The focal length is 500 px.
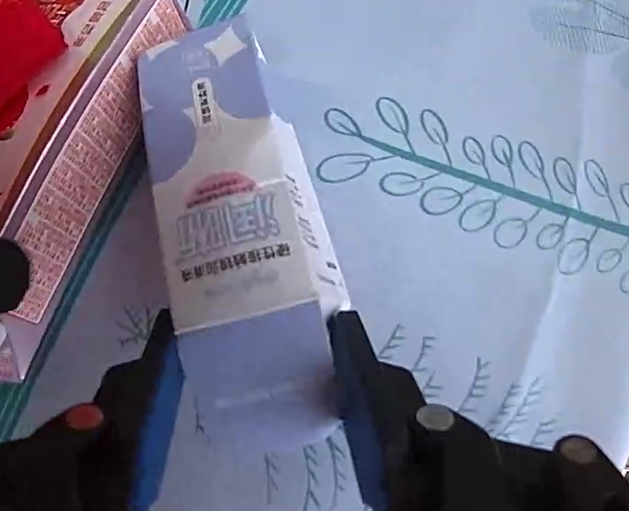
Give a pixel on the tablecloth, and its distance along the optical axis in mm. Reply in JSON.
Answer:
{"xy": [458, 43], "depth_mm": 162}

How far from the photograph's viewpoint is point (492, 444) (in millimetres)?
75

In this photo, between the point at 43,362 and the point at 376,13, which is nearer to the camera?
the point at 43,362

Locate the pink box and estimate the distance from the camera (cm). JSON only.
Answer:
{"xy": [63, 157], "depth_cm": 12.1}

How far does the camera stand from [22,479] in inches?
2.39

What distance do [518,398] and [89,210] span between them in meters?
0.137

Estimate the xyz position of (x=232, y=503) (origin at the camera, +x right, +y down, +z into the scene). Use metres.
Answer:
(-0.021, 0.071, 0.127)

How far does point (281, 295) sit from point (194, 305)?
0.019 m

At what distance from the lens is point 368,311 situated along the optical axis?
0.460 ft

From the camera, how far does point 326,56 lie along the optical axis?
164 mm

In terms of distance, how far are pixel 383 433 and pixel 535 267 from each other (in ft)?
0.280

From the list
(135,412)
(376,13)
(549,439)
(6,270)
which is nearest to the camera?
(135,412)

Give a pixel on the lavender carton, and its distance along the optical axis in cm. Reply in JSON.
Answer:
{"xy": [232, 189], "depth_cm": 11.3}

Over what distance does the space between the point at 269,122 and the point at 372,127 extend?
49mm

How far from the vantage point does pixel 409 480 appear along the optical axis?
0.073m

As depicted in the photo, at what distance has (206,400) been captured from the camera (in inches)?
4.06

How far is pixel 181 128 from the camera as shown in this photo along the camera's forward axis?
0.120 meters

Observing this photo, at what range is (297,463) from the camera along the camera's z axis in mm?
130

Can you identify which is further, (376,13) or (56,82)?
(376,13)

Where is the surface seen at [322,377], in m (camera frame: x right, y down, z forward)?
(0.002, 0.026, 0.105)
